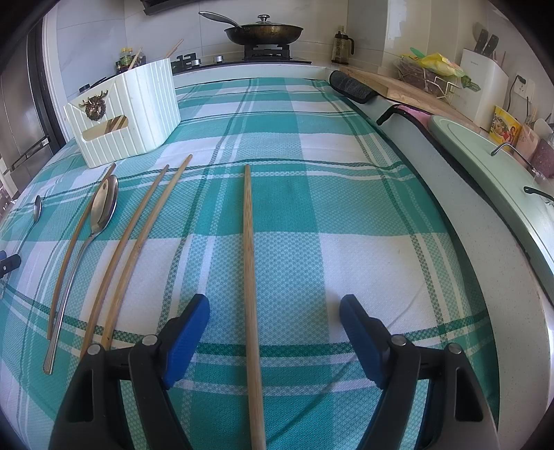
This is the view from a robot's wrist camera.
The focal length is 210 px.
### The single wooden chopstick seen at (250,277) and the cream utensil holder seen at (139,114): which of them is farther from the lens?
Measured from the camera, the farther of the single wooden chopstick seen at (250,277) and the cream utensil holder seen at (139,114) is the cream utensil holder.

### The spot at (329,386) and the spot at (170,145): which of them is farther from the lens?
Measured from the camera, the farther of the spot at (329,386) and the spot at (170,145) is the spot at (170,145).

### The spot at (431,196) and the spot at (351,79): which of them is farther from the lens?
Measured from the camera, the farther of the spot at (431,196) and the spot at (351,79) is the spot at (351,79).

